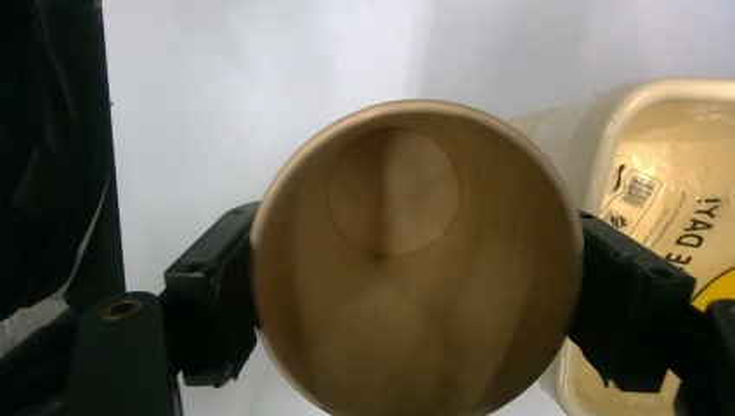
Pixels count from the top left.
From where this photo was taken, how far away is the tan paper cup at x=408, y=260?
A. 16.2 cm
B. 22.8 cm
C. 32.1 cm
A. 16.2 cm
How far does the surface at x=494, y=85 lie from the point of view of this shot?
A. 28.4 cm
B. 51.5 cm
A. 28.4 cm
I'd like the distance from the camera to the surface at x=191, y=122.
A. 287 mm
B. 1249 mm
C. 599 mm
A. 287 mm
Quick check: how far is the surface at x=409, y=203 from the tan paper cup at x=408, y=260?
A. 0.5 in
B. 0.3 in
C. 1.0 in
C. 1.0 in
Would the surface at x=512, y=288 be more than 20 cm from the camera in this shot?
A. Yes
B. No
B. No
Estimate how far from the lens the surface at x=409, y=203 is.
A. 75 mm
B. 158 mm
B. 158 mm
